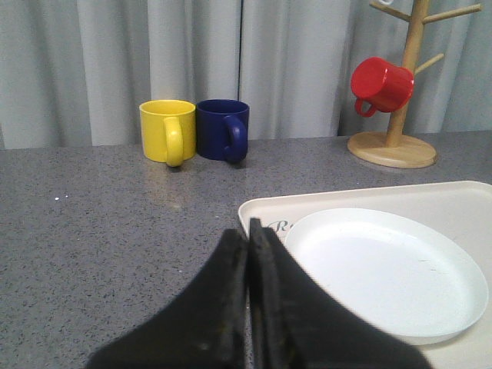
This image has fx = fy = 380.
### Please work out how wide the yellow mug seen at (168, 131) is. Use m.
0.084 metres.

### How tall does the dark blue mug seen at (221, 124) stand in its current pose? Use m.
0.079 metres.

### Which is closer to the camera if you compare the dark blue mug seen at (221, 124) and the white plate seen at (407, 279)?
The white plate.

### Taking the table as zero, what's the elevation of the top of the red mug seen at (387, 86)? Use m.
0.159 metres.

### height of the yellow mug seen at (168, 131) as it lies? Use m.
0.079 metres.

